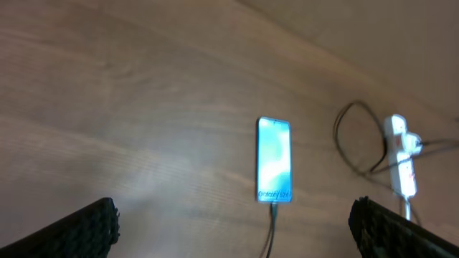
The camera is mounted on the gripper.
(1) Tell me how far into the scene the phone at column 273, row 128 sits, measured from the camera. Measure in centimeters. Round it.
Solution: 46
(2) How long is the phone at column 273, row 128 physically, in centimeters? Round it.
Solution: 16
